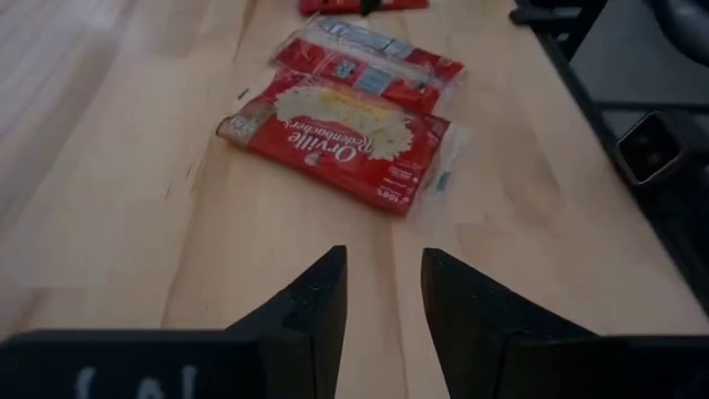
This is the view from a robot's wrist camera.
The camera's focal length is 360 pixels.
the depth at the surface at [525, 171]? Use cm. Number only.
28.3

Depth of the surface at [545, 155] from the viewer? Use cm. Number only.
29.5

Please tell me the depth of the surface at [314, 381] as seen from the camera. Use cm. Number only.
6.0

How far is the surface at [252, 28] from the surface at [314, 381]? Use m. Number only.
0.400

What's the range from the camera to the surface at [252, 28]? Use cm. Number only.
38.0

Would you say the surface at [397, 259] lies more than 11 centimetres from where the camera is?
Yes.

